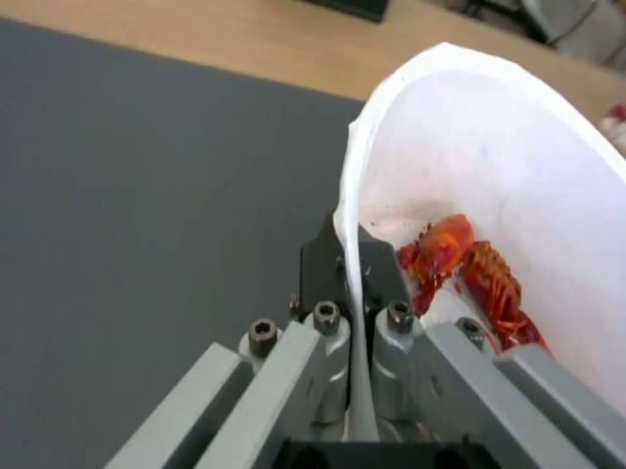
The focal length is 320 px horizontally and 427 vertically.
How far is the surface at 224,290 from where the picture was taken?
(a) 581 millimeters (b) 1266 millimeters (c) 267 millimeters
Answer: (c)
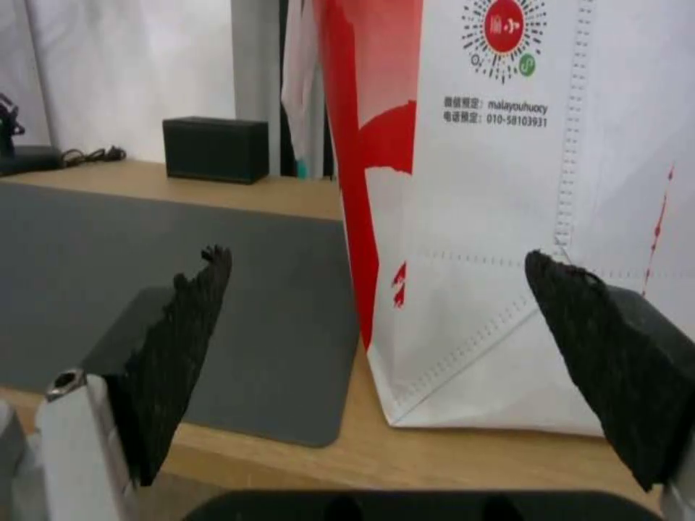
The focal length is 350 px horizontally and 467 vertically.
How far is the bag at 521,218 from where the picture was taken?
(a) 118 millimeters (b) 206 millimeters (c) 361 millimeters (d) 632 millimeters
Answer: (b)
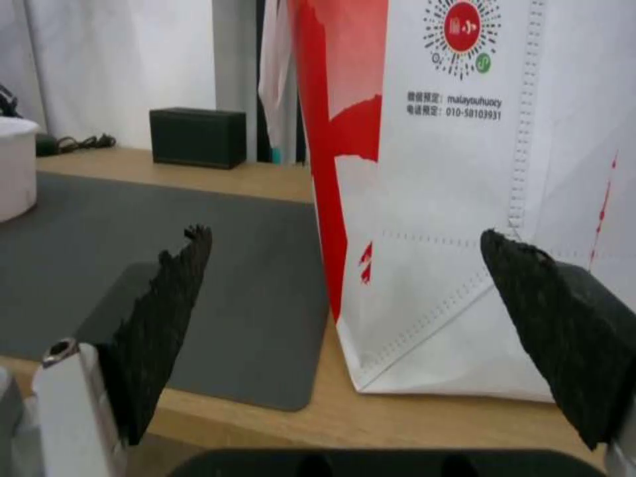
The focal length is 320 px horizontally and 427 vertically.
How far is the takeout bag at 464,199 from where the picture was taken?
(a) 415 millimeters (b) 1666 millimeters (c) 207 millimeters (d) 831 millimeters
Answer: (c)
